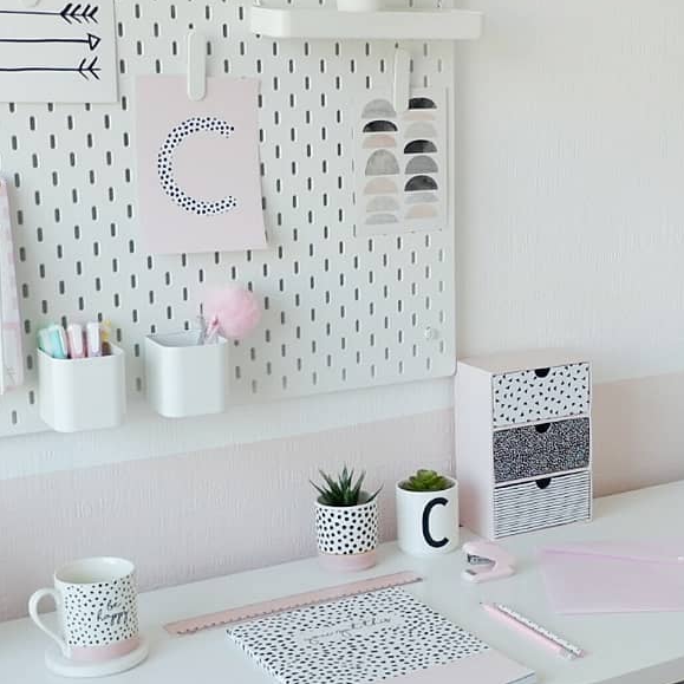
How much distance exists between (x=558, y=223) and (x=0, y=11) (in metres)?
0.79

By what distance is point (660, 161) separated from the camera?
188 centimetres

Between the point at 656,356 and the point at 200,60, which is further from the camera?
the point at 656,356

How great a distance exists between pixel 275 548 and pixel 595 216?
2.10 feet

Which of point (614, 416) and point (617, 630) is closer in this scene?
point (617, 630)

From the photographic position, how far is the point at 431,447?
1783 mm

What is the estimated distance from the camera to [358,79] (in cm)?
163

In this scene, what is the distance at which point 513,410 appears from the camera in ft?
5.59

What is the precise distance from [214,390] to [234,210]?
0.22 meters

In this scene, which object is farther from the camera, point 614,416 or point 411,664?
point 614,416

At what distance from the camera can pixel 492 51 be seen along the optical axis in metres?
1.73

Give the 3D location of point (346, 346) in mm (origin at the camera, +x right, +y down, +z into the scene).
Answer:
(6, 6, 1683)

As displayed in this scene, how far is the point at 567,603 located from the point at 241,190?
0.61 m

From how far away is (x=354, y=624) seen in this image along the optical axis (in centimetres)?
145

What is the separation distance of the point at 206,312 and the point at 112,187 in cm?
18

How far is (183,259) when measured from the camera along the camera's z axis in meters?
1.57

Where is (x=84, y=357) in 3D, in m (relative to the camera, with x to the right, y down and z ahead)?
(-0.28, 0.02, 1.46)

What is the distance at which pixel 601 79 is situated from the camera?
1818 millimetres

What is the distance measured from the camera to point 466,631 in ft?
4.69

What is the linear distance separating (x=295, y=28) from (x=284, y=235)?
0.86 feet

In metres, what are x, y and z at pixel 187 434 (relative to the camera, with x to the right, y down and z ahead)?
(-0.18, 0.11, 1.61)
